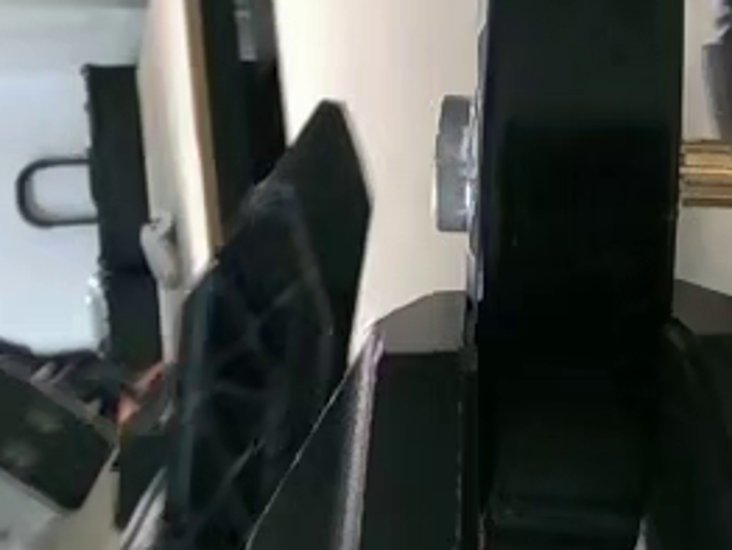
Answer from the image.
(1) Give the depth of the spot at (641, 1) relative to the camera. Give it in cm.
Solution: 8.1 cm.
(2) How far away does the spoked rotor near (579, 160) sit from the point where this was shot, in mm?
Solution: 81 mm.
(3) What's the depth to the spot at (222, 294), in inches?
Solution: 8.0 in.
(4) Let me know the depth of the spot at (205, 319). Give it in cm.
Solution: 20.5 cm.
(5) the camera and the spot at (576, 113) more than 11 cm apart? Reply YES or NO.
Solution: NO.
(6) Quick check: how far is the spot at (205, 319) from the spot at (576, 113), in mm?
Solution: 134 mm.
